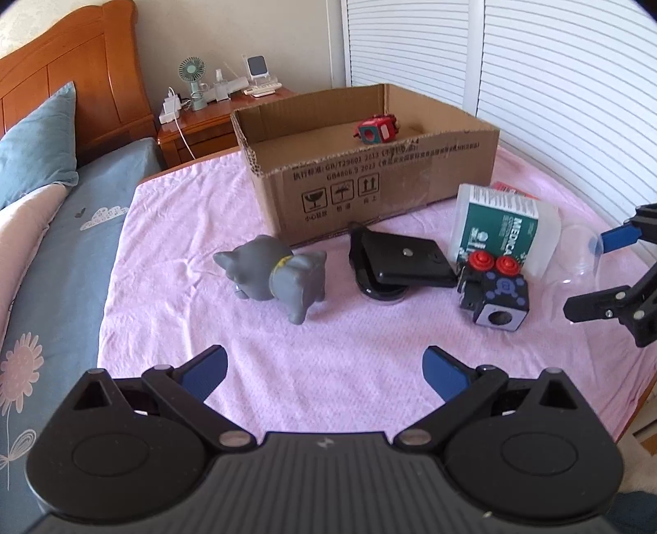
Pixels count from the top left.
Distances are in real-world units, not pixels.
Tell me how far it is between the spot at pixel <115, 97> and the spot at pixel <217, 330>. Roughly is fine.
1042 millimeters

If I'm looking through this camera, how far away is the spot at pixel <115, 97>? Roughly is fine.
727 millimeters

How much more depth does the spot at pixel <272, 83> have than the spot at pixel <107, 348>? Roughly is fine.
754 millimeters

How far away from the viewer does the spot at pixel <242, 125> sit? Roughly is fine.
385 millimeters

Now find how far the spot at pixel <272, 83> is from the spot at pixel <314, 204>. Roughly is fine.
990 millimeters

